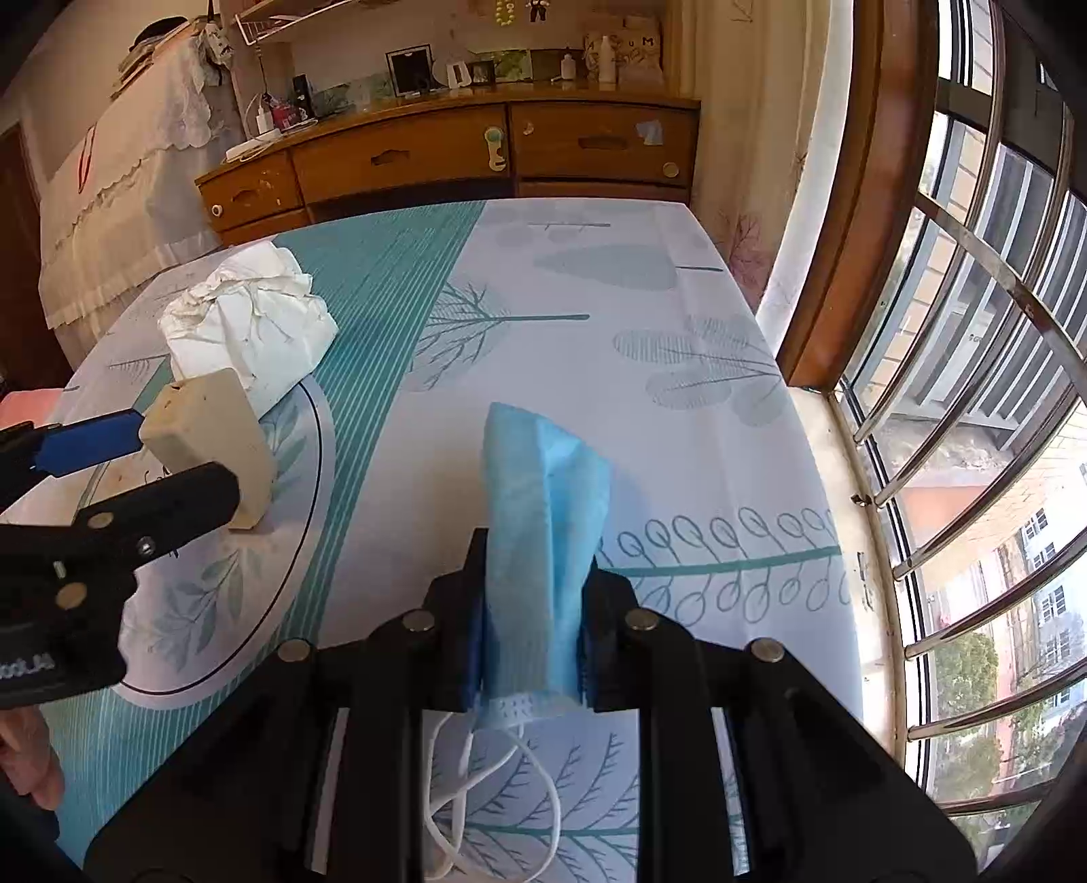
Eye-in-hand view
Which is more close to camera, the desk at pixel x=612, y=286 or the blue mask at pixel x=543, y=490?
blue mask
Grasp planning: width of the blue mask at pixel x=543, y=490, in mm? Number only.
24
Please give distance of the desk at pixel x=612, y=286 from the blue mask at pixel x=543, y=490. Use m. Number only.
0.16
